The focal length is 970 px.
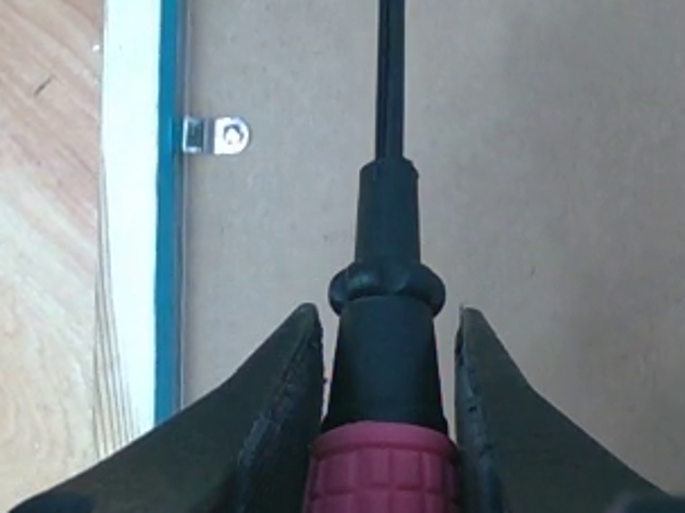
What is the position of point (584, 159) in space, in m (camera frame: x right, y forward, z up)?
(0.055, 0.215, 0.022)

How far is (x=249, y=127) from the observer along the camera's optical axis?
240 mm

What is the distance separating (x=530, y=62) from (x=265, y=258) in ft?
0.256

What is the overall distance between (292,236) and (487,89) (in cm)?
5.8

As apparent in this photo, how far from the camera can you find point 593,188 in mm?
214

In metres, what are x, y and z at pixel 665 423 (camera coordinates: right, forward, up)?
(0.070, 0.207, -0.036)

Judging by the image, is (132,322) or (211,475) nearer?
(211,475)

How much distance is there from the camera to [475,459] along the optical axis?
92 mm

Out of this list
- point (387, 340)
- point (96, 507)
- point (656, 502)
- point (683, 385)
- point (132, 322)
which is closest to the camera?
point (656, 502)

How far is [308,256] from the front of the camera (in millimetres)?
232

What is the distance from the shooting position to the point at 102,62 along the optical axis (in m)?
0.249

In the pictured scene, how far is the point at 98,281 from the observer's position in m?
0.247

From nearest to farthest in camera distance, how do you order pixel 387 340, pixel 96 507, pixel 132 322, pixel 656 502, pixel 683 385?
pixel 656 502 → pixel 96 507 → pixel 387 340 → pixel 683 385 → pixel 132 322

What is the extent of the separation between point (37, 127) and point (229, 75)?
0.176 feet

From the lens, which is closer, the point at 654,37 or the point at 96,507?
the point at 96,507

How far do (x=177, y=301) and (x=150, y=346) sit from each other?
0.043 ft

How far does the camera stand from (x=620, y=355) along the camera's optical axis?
0.210 metres

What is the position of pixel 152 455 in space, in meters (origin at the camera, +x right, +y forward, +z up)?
(-0.017, 0.093, -0.018)

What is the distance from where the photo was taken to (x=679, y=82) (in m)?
0.211

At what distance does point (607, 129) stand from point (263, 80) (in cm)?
8.4

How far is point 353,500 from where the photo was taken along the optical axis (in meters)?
0.112

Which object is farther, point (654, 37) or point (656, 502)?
point (654, 37)

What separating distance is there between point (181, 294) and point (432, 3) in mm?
93
